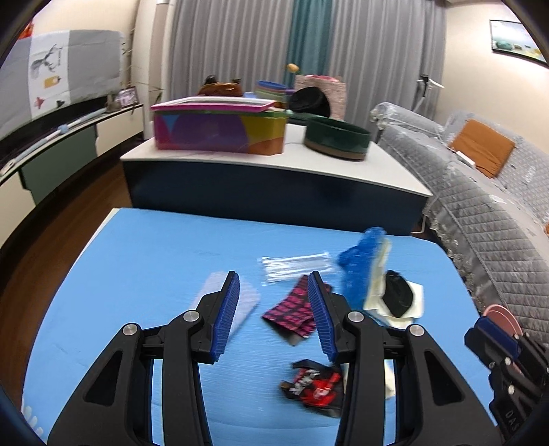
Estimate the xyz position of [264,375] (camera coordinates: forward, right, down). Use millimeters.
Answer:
(169, -11, 149)

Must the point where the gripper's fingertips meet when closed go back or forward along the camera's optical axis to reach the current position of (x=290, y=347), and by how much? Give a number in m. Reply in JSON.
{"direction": "forward", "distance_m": 0.066}

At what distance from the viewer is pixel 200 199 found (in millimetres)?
346

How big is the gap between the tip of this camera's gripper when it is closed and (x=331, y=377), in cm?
12.1

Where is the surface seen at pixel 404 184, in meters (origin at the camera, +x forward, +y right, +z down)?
(0.336, 0.241, -0.073)

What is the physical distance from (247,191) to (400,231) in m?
0.304

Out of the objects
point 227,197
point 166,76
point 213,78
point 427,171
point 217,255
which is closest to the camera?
point 217,255

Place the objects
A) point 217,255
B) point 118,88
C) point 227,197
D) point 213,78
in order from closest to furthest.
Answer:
point 217,255, point 227,197, point 213,78, point 118,88

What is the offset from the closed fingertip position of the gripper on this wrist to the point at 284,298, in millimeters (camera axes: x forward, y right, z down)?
(115, 12, 57)

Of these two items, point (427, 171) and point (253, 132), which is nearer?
point (253, 132)

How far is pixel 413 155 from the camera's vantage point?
1.034 metres

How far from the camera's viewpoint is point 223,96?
388mm

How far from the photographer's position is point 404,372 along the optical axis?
0.051 metres

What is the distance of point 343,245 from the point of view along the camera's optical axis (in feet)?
1.096

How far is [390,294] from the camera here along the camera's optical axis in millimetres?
228

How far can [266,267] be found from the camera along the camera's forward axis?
28.0 cm

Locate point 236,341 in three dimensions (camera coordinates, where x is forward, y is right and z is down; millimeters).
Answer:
(195, -41, 124)

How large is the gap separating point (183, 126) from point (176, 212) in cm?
15.4

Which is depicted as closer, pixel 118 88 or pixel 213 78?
pixel 213 78

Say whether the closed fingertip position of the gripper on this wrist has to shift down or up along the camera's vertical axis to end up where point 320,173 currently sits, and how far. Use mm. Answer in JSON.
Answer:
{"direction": "up", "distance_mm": 112}

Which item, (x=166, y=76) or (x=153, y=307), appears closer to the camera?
(x=153, y=307)

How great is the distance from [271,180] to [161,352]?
289 mm

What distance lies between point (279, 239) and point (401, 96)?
2.362m

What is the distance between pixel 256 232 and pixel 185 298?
0.155 m

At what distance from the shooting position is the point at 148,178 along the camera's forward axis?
0.326 m

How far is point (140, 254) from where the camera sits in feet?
0.860

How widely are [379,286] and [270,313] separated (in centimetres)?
13.3
